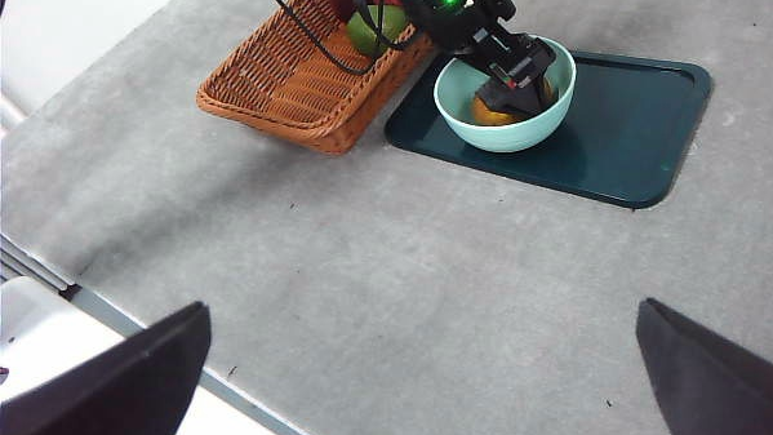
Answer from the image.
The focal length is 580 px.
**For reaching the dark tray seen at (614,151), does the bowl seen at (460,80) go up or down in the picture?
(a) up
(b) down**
(b) down

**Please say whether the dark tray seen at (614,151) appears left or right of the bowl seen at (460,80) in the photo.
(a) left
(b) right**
(b) right

